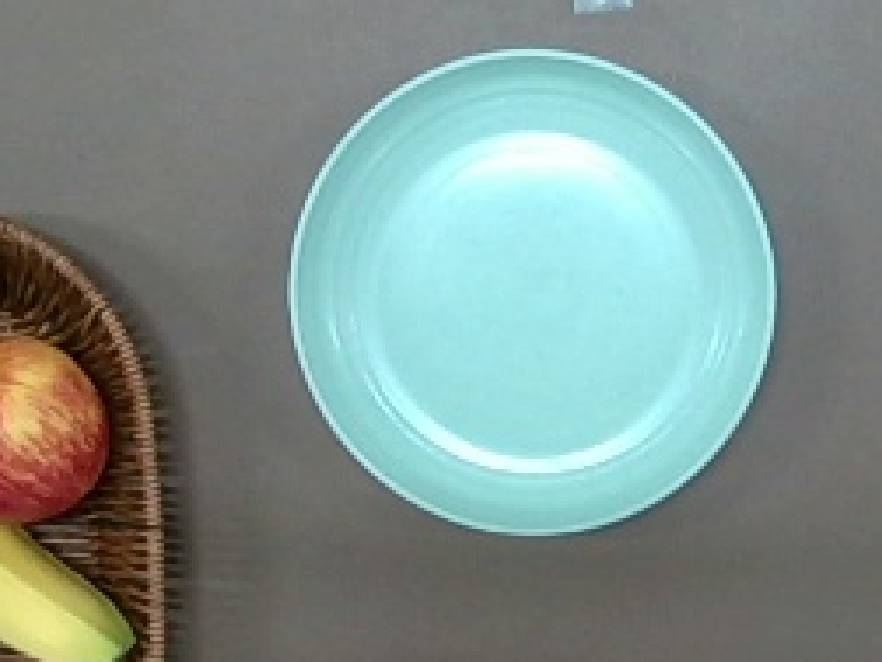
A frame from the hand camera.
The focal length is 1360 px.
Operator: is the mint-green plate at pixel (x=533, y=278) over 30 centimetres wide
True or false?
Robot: false
